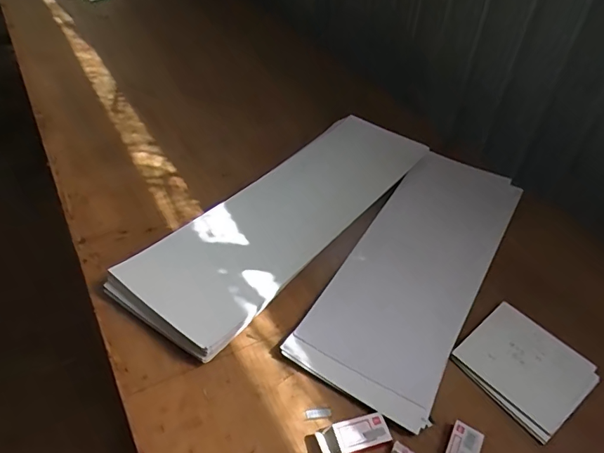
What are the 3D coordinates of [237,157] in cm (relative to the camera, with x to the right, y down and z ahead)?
(-16.5, -17.4, 113.4)

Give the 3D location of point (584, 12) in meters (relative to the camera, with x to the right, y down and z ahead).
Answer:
(0.602, -0.455, 0.952)

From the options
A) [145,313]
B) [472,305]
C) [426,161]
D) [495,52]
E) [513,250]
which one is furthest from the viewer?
[495,52]

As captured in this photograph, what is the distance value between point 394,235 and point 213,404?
1.468 feet

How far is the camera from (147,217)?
86.0cm

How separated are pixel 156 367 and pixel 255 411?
15.0 cm

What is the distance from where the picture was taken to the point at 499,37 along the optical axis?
111.0 cm

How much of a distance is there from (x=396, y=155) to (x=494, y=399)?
0.56 m

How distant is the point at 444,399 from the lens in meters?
0.62

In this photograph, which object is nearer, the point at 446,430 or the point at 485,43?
the point at 446,430

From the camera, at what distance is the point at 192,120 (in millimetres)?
1264

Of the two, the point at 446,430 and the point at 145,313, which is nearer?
the point at 446,430

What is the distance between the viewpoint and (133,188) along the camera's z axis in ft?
2.88

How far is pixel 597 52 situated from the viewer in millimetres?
958

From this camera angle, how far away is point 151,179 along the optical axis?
0.95 meters

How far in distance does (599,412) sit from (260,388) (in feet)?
1.58

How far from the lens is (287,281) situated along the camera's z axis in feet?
2.44

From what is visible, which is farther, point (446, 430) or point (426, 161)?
point (426, 161)

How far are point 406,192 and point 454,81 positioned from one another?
1.676 ft

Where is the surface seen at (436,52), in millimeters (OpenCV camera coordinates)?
(388, -501, 1289)

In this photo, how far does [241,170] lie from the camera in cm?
113.8

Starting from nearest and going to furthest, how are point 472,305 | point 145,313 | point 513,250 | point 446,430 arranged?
point 446,430 < point 145,313 < point 472,305 < point 513,250

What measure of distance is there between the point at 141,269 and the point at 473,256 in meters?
0.59
